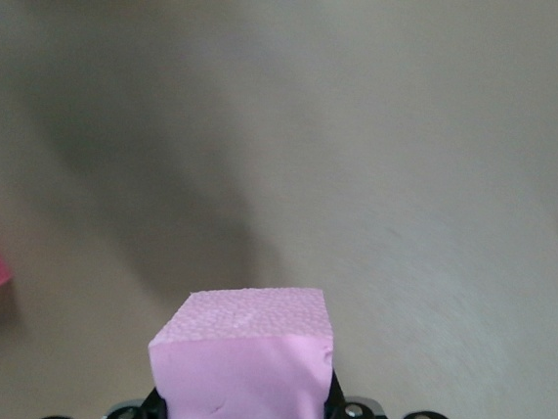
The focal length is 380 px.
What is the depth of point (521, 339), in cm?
25.5
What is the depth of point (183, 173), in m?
0.26
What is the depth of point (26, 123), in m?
0.26
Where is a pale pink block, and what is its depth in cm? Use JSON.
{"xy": [240, 359], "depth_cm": 12.5}
